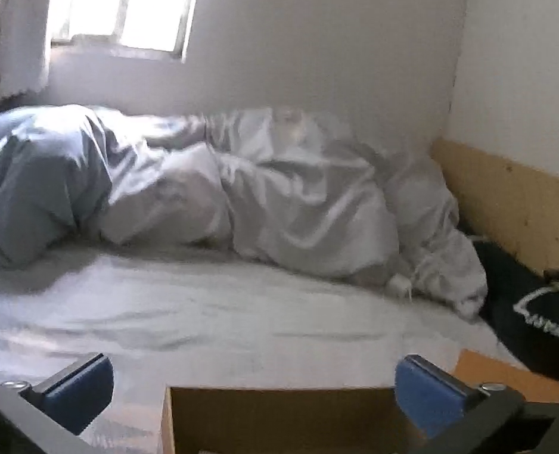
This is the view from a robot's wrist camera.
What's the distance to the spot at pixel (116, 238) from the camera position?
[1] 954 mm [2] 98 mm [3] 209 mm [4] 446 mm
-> 1
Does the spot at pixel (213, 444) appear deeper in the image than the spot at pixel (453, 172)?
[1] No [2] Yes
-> 1
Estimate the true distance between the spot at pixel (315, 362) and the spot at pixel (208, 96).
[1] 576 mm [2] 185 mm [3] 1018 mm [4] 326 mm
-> 3
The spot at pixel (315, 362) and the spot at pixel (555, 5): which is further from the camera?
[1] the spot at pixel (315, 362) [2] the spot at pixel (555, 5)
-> 2
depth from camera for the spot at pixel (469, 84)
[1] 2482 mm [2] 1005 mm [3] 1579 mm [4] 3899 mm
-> 3
